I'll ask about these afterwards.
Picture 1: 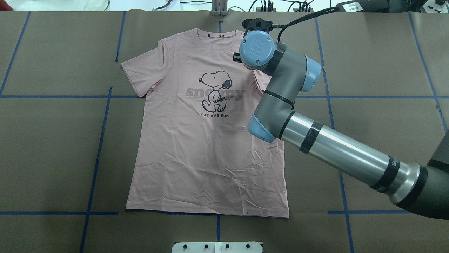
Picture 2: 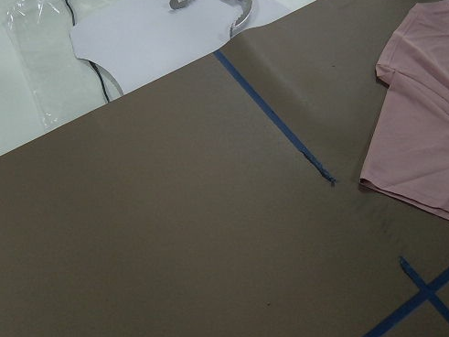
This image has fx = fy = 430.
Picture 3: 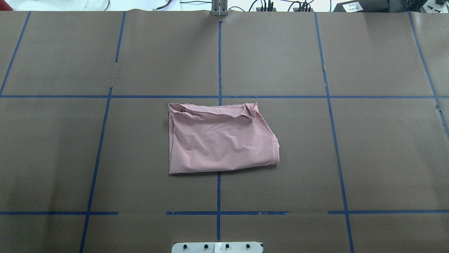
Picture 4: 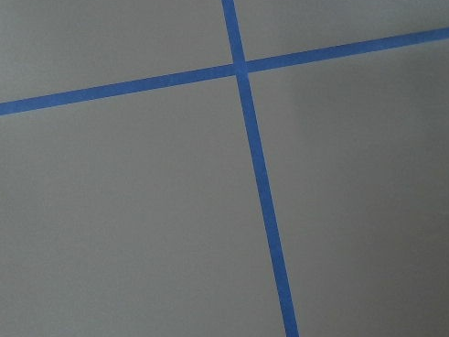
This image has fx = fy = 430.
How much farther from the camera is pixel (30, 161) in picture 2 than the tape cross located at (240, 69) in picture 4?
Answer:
16.4 centimetres.
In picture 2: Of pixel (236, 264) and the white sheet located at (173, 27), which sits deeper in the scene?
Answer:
The white sheet located at (173, 27).
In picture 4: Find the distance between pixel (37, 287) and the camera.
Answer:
33.5 centimetres.
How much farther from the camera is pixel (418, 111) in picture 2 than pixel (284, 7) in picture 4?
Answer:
19.3 centimetres.
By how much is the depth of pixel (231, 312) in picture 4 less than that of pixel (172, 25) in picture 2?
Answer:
42.2 centimetres.
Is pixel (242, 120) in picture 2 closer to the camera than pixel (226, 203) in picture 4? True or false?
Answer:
False.
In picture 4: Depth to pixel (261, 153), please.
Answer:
35.0 centimetres.
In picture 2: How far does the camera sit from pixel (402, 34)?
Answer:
61.5 centimetres.
